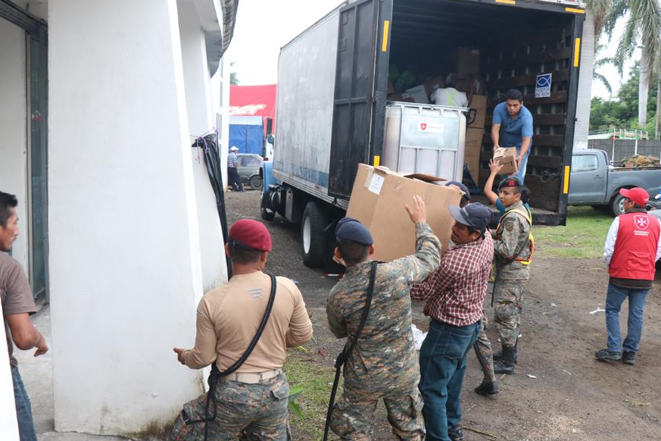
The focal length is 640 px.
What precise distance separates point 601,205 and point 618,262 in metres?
11.3

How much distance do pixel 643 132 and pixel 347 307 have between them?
32.5 m

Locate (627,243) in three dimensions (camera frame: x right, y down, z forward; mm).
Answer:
(2706, 210, 5739)

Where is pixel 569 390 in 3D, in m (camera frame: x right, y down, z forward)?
(1.98, 1.41, 5.26)

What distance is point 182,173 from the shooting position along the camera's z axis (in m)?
3.60

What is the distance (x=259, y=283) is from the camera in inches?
113

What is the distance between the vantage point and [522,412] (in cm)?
475

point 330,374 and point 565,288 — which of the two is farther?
point 565,288

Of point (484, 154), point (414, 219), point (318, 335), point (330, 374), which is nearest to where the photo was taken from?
point (414, 219)

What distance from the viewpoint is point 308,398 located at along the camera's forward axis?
4.70 meters

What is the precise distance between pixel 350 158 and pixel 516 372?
2.98 meters

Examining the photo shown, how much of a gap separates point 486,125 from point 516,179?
351cm

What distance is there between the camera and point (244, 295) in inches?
112

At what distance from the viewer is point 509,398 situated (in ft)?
16.4

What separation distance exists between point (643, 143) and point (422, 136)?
1851cm

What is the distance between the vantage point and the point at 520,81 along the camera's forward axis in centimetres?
808

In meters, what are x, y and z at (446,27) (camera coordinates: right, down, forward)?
(1.66, -2.76, 9.02)

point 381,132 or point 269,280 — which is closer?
point 269,280

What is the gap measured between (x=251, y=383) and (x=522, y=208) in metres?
3.19

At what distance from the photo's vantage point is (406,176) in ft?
14.0

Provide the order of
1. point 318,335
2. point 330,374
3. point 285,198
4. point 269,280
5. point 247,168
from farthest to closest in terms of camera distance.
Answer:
point 247,168, point 285,198, point 318,335, point 330,374, point 269,280

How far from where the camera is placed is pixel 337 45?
25.7ft

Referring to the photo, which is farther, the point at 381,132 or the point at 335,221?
the point at 335,221
